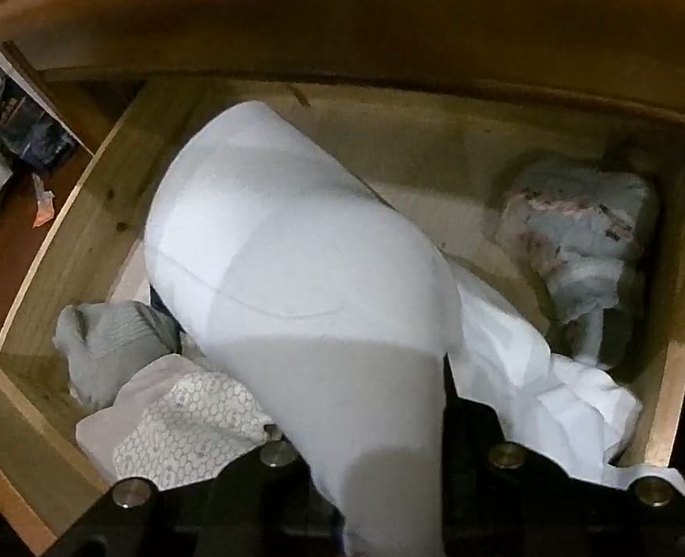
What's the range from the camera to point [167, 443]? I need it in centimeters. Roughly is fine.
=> 19
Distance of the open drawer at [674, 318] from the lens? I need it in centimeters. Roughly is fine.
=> 15
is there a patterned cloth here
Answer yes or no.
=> Yes
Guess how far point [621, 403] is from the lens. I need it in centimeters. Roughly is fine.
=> 16
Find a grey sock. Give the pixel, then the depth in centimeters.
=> [116, 341], 27 centimetres
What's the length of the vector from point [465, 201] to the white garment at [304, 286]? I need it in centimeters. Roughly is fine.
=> 21
